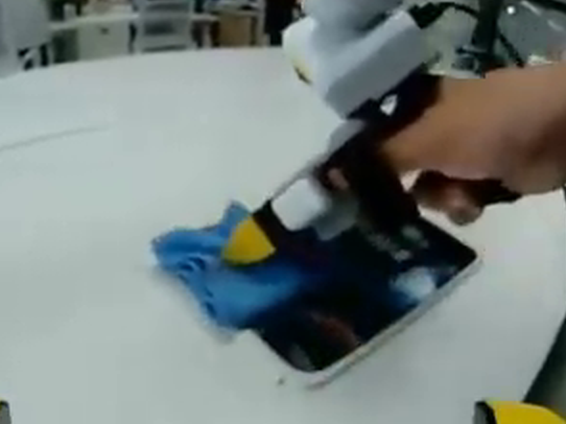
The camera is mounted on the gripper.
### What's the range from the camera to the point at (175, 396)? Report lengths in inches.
It's 8in away.

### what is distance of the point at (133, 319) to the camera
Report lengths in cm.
Close to 24cm.

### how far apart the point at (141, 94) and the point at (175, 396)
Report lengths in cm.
Roughly 63cm.

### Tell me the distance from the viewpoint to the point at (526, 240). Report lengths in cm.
The camera is 40cm from the point at (526, 240).

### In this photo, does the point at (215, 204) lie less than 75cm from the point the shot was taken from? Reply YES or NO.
YES

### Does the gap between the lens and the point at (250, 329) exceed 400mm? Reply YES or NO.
NO

